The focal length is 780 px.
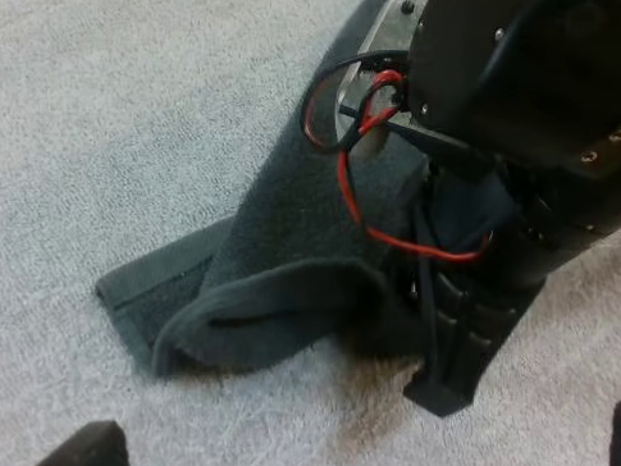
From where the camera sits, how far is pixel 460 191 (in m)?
0.28

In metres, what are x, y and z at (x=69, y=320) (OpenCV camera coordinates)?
(-0.108, 0.040, 0.357)

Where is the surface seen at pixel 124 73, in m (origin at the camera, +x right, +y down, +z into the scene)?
(-0.100, -0.086, 0.423)

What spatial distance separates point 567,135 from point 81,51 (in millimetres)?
306

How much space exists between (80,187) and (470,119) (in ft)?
0.80

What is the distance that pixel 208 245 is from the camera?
38.4 centimetres

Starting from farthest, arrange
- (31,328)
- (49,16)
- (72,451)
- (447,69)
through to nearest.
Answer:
(49,16) > (31,328) > (447,69) > (72,451)

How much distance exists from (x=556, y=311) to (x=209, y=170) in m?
0.19

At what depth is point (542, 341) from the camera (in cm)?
39.0

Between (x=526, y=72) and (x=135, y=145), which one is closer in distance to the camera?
(x=526, y=72)

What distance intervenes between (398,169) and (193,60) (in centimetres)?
13.1

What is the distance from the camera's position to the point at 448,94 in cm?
20.4

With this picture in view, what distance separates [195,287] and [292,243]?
0.05 m

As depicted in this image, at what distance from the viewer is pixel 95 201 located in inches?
15.21

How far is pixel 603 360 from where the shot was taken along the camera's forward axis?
0.39 metres

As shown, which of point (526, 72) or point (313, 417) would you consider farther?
point (313, 417)

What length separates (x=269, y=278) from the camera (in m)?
0.34

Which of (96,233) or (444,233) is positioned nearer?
(444,233)

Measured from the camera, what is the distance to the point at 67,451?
0.09 m

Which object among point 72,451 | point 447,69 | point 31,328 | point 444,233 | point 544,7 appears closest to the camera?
point 72,451

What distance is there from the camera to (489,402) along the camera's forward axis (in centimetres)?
37.1

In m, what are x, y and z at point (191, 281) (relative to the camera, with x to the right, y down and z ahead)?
(-0.057, 0.023, 0.374)

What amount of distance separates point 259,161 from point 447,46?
0.689 feet
